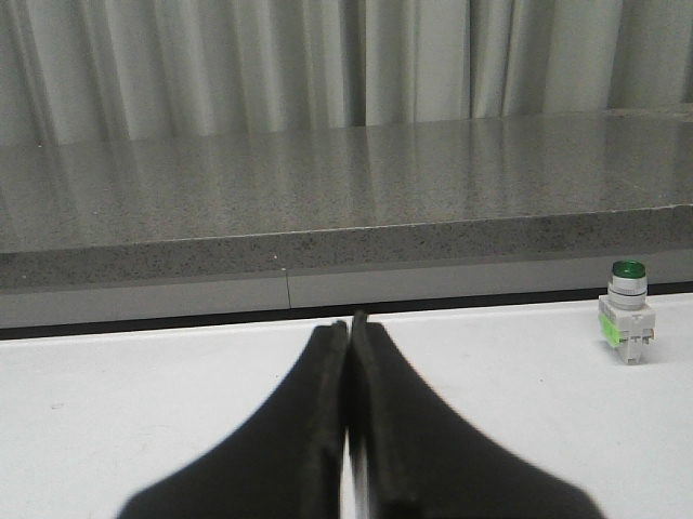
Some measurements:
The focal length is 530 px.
Operator: What's the distance from my viewpoint to the spot at column 105, row 84? A rough figure will do.
Robot: about 1.11m
Operator: For this image, determine the depth of the spot at column 641, row 50. A rough figure will do.
Robot: about 1.15m
Operator: I'd like the distance from the camera to the spot at column 112, row 330. A rough figure will do.
Robot: about 0.55m
